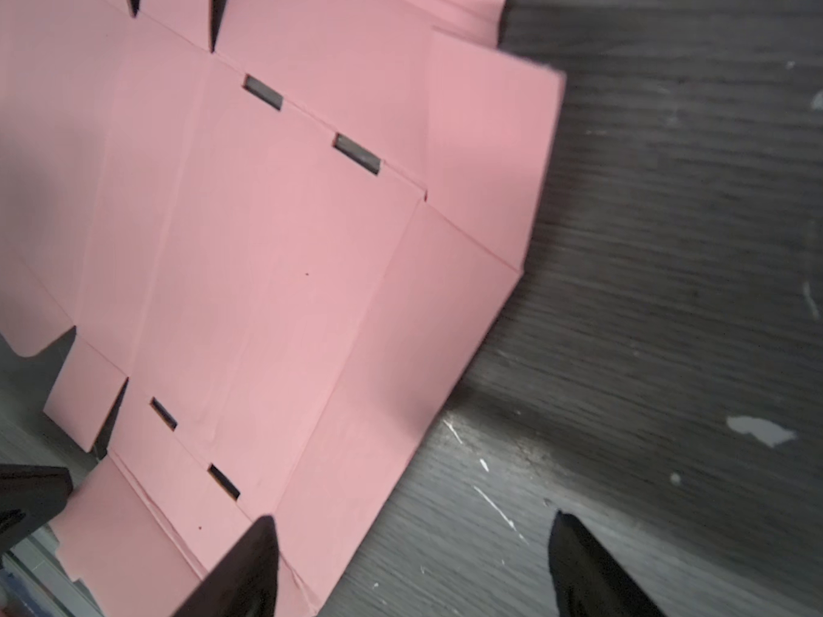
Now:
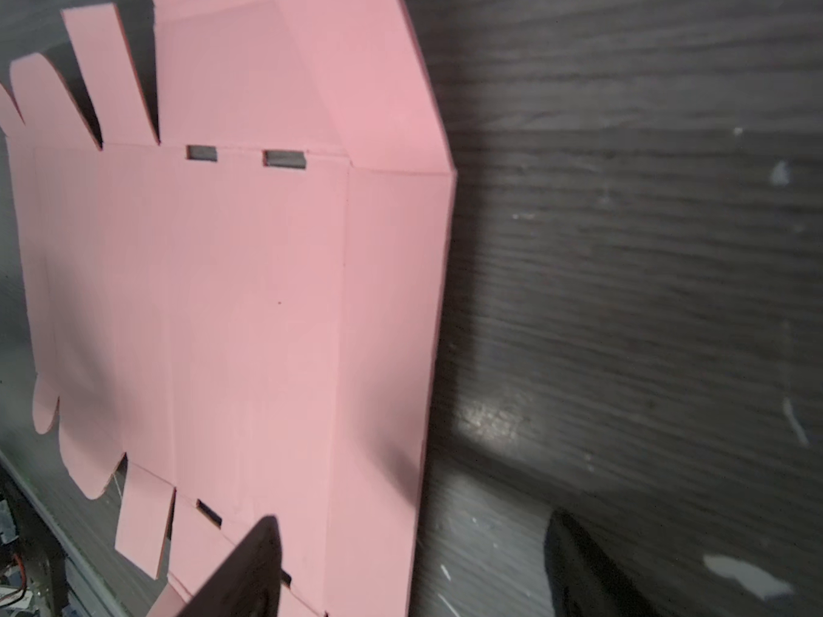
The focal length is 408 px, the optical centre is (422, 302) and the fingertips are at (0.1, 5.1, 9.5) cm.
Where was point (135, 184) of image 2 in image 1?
[169, 75]
